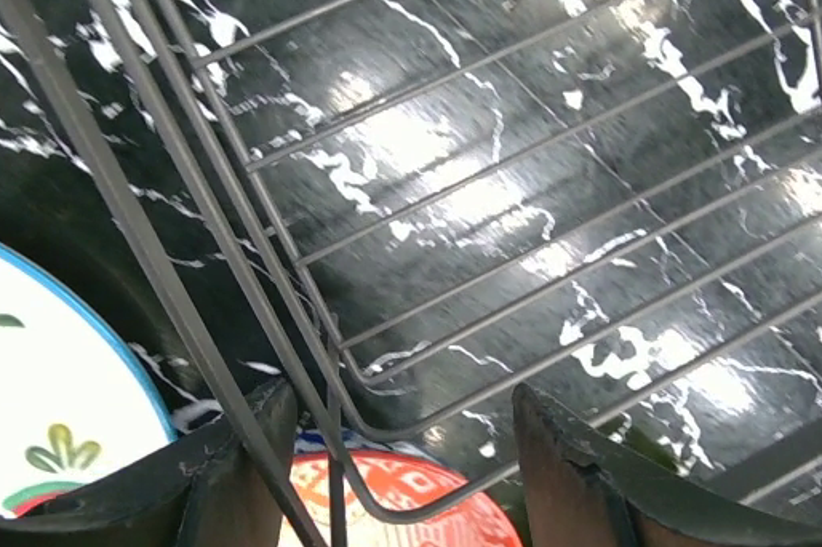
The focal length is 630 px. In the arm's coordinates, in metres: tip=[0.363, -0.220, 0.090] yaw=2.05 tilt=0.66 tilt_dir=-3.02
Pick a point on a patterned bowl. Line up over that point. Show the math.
Patterned bowl: at (27, 403)
Going straight down, the gripper lands at: (354, 313)
Offset right in the image ≈ -0.105 m
Offset up in the image ≈ -0.021 m
Image right, in the arm's axes = (cos(yaw), sin(yaw)) = (cos(2.05), sin(2.05)) = (-0.461, 0.887)
Image up, in the arm's axes = (-sin(yaw), cos(yaw)) = (-0.887, -0.461)
Move = offset right * image right + offset up * image up = -0.105 * (-0.461, 0.887) + (-0.021) * (-0.887, -0.461) = (0.067, -0.083) m
New position = tip + move = (0.363, -0.220) + (0.067, -0.083) = (0.430, -0.303) m
Distance to move = sqrt(0.067^2 + (-0.083)^2) = 0.107 m
Lined up before the move (within 0.02 m)? 0.107 >= 0.02, so no
